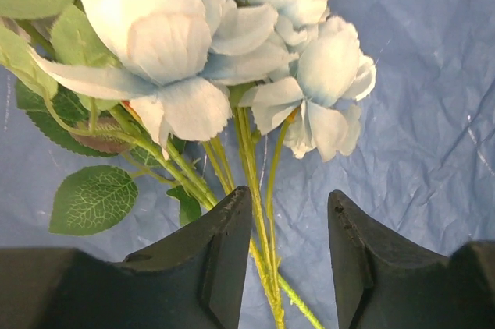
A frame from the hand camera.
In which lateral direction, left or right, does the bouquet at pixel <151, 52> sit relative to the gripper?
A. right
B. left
B
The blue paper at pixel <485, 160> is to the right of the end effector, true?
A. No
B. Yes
B
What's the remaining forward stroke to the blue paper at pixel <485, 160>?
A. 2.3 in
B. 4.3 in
A
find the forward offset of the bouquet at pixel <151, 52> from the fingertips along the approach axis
0.2 in.
